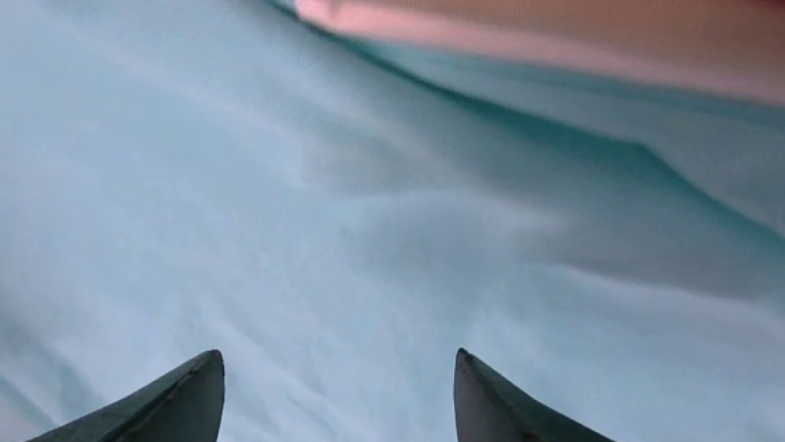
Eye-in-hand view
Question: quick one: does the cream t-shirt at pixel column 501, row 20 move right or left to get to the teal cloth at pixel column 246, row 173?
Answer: left

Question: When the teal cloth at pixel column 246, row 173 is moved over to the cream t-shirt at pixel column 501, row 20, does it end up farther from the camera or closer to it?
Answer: closer

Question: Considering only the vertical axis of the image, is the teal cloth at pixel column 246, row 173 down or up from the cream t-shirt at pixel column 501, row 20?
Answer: down

